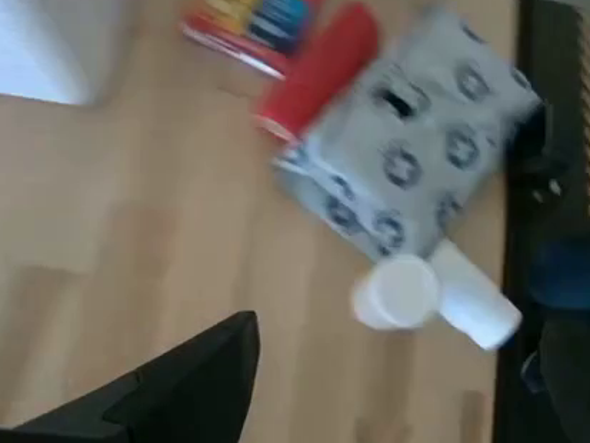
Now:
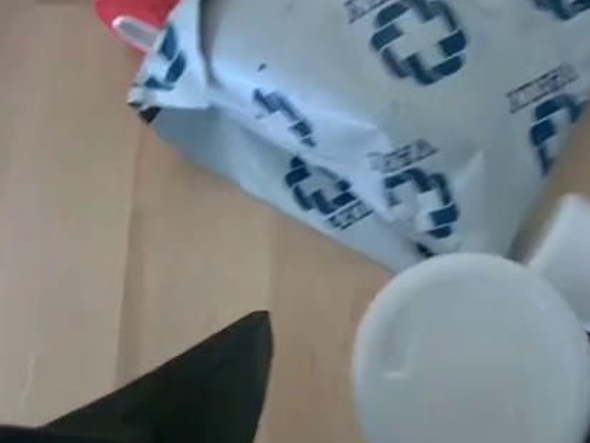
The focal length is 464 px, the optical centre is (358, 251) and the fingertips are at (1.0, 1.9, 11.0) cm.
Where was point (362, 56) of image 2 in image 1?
[379, 171]
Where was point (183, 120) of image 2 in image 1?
[289, 173]
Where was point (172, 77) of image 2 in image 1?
[300, 161]
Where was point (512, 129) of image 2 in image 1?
[429, 210]
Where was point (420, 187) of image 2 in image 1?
[390, 226]
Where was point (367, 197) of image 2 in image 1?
[365, 224]
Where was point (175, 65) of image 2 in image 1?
[303, 157]
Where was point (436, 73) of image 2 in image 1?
[406, 183]
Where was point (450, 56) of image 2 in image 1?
[412, 177]
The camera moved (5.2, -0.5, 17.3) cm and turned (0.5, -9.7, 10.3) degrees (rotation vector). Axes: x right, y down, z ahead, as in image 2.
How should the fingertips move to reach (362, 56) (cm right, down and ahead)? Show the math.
Match in image 1: (379, 171)
Lens distortion: small
Without the rotation = (379, 171) rotated by (-0.5, 9.7, -10.3) degrees = (444, 164)
Disparity in y = 164 - 56 = 108 px
Pixels from centre = 164 - 251 = -87 px
Depth = (focal length * move down - pixels from centre * move ahead) / disparity = (464 * (-0.5) - (-87) * 17.3) / 108 = (-232 - (-1505.1)) / 108 = 1273.1 / 108 = 11.8 cm
Right of the camera = (x - centre x) * depth / focal length = (362 - 358) * 11.8 / 464 = 0.1 cm
Down from the camera = (y - centre y) * depth / focal length = (56 - 251) * 11.8 / 464 = -5.0 cm
Offset = (right, down, depth) - fingertips = (0.1, -5.0, 11.8) - (1.0, 1.9, 11.0) = (-0.9, -6.9, 0.8) cm
Would closing now pinch that exact spot? no
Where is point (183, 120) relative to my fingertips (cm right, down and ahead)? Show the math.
Match in image 1: (289, 173)
Lens distortion: small
Without the rotation = (289, 173) rotated by (-0.5, 9.7, -10.3) degrees = (355, 185)
Disparity in x = 355 - 183 = 172 px
Pixels from centre = 355 - 358 = -3 px
Depth = (focal length * move right - pixels from centre * move ahead) / disparity = (464 * 5.2 - (-3) * 17.3) / 172 = (2412.8 - (-51.9)) / 172 = 2464.7 / 172 = 14.3 cm
Right of the camera = (x - centre x) * depth / focal length = (183 - 358) * 14.3 / 464 = -5.4 cm
Down from the camera = (y - centre y) * depth / focal length = (120 - 251) * 14.3 / 464 = -4.0 cm
Offset = (right, down, depth) - fingertips = (-5.4, -4.0, 14.3) - (1.0, 1.9, 11.0) = (-6.4, -5.9, 3.3) cm
Would closing now pinch that exact spot? no
